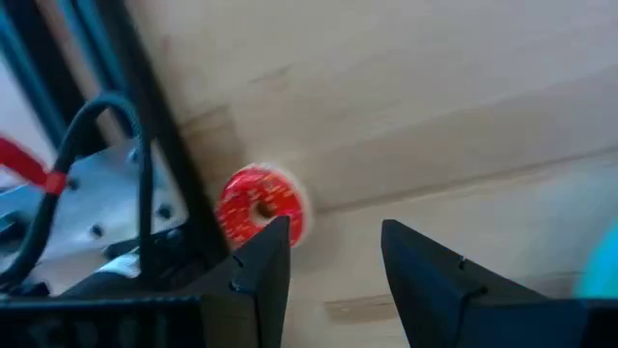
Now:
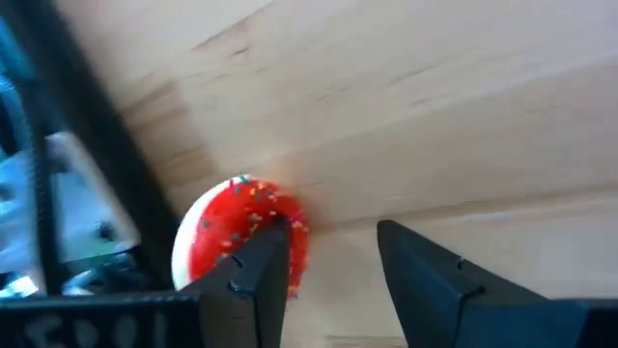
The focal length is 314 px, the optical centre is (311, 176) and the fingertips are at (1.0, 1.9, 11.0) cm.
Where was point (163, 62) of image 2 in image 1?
[219, 92]
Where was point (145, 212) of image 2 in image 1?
[191, 198]
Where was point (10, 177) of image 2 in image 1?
[83, 170]
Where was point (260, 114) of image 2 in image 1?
[286, 127]
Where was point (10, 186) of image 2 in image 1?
[79, 177]
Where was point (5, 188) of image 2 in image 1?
[76, 179]
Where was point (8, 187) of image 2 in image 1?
[78, 178]
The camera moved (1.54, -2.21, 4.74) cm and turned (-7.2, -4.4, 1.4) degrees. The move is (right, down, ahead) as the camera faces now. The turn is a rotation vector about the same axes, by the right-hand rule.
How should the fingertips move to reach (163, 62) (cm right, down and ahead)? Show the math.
Match in image 1: (219, 92)
Lens distortion: small
With the camera's turn undone = (219, 92) rotated by (7.2, 4.4, -1.4) degrees = (239, 52)
Disparity in x = 239 - 163 = 76 px
Pixels from centre = 239 - 311 = -72 px
Depth = (focal length * move right - pixels from centre * move ahead) / disparity = (314 * 1.54 - (-72) * 4.74) / 76 = (483.56 - (-341.28)) / 76 = 824.84 / 76 = 10.9 cm
Right of the camera = (x - centre x) * depth / focal length = (163 - 311) * 10.9 / 314 = -5.1 cm
Down from the camera = (y - centre y) * depth / focal length = (62 - 176) * 10.9 / 314 = -4.0 cm
From the fingertips = (right, down, depth) - fingertips = (-5.1, -4.0, 10.9) - (1.0, 1.9, 11.0) = (-6.1, -5.9, -0.1) cm
Between the fingers? no
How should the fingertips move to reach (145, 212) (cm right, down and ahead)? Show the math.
Match in image 1: (191, 198)
Lens distortion: small
With the camera's turn undone = (191, 198) rotated by (7.2, 4.4, -1.4) degrees = (218, 161)
Disparity in x = 218 - 145 = 73 px
Pixels from centre = 218 - 311 = -93 px
Depth = (focal length * move right - pixels from centre * move ahead) / disparity = (314 * 1.54 - (-93) * 4.74) / 73 = (483.56 - (-440.82)) / 73 = 924.38 / 73 = 12.7 cm
Right of the camera = (x - centre x) * depth / focal length = (145 - 311) * 12.7 / 314 = -6.7 cm
Down from the camera = (y - centre y) * depth / focal length = (212 - 176) * 12.7 / 314 = 1.5 cm
From the fingertips = (right, down, depth) - fingertips = (-6.7, 1.5, 12.7) - (1.0, 1.9, 11.0) = (-7.7, -0.4, 1.7) cm
Between the fingers? no
